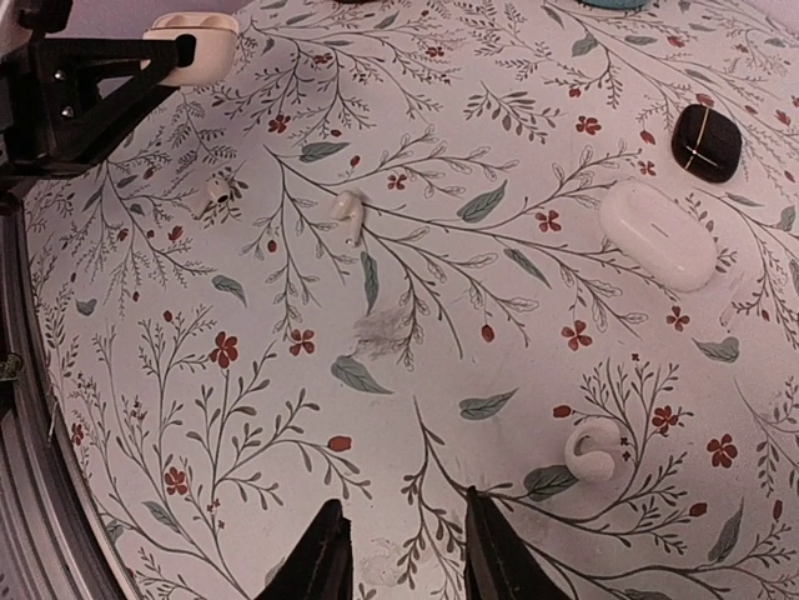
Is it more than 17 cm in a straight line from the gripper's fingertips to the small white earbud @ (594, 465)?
nope
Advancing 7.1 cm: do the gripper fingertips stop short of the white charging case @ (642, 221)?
yep
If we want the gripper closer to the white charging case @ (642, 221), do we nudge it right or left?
right
